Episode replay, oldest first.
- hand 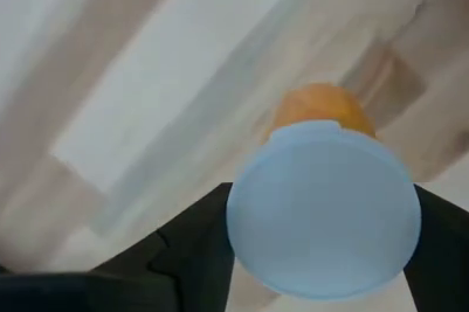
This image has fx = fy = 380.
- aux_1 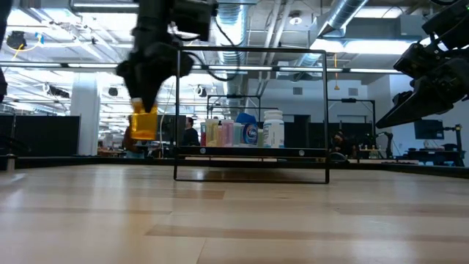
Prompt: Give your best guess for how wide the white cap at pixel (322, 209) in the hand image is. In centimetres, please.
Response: Around 4.2 centimetres

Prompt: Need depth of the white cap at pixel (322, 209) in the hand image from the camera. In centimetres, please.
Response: Around 8.3 centimetres

